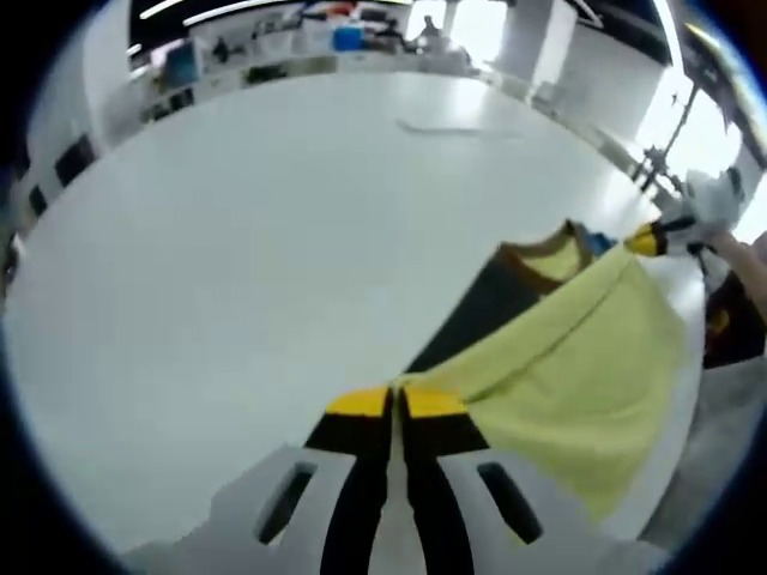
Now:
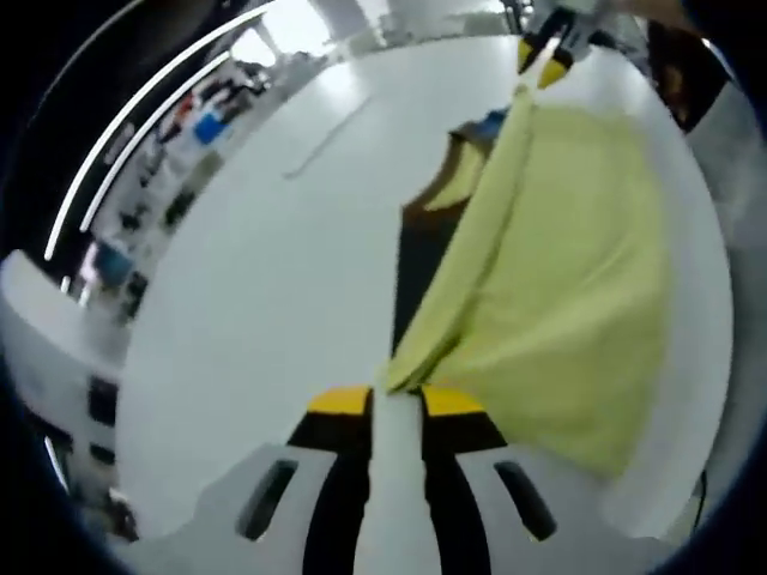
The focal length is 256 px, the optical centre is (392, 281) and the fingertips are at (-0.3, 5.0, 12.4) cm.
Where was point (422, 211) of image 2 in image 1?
[517, 258]
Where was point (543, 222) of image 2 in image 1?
[595, 350]
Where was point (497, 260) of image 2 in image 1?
[554, 352]
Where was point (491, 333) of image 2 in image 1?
[520, 407]
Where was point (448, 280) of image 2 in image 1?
[510, 342]
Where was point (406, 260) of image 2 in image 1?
[477, 291]
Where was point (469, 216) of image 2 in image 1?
[552, 299]
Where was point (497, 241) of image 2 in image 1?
[563, 337]
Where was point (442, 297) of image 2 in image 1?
[497, 352]
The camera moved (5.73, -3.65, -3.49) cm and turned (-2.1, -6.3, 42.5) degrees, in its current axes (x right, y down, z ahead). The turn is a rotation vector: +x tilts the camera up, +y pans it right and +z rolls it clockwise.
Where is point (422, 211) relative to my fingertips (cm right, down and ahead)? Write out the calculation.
Same point in image 1: (517, 258)
Lens distortion: too large to triangulate
Estimated depth ≈ 21.6 cm
Right of the camera ≈ 2.6 cm
Down from the camera ≈ -6.1 cm
From the fingertips = (right, down, depth) - fingertips = (2.6, -6.1, 21.6) - (-0.3, 5.0, 12.4) = (2.9, -11.1, 9.2) cm
Is that point where the fingertips would close? no
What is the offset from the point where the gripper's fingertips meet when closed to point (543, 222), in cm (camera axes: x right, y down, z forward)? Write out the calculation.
Same point in image 1: (595, 350)
Lens distortion: too large to triangulate
Estimated depth ≈ 17.0 cm
Right of the camera ≈ 11.7 cm
Down from the camera ≈ -4.6 cm
From the fingertips = (right, down, depth) - fingertips = (11.7, -4.6, 17.0) - (-0.3, 5.0, 12.4) = (12.0, -9.6, 4.6) cm
Is that point where the fingertips would close? no
